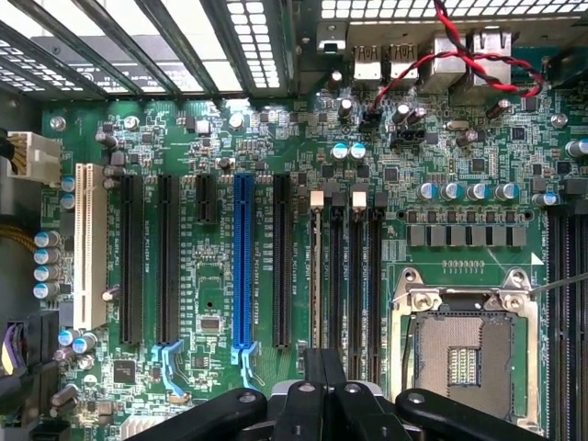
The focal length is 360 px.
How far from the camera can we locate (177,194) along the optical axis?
0.640 ft

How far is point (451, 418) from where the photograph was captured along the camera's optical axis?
8.4cm

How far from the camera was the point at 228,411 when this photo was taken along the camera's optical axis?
8.6cm

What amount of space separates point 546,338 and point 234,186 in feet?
0.597

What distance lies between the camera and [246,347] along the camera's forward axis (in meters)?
0.184

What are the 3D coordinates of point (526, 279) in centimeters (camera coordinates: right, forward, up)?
(12.3, 18.8, -2.9)

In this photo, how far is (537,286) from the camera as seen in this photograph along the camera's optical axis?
7.41 inches

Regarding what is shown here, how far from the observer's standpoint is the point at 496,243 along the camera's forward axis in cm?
18.4

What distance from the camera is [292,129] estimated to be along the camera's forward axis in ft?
0.642

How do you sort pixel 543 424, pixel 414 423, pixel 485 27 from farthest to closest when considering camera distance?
pixel 543 424, pixel 485 27, pixel 414 423

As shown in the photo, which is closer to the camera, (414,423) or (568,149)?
(414,423)

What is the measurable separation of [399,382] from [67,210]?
20.0 cm

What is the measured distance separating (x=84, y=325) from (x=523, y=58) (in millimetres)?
262

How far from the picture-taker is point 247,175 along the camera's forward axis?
0.187 m

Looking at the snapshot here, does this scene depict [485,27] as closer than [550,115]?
Yes

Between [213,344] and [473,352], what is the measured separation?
13.9cm

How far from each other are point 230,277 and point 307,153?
0.078 meters

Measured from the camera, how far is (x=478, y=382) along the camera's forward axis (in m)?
0.188

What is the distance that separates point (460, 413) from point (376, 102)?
12.9 centimetres

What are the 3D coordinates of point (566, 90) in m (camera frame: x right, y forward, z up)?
(0.145, 0.190, 0.071)

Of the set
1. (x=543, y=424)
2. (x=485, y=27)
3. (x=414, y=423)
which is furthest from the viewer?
(x=543, y=424)

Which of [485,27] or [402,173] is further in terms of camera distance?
[402,173]

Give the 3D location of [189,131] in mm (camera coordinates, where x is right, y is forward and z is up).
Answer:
(-57, 197, 51)
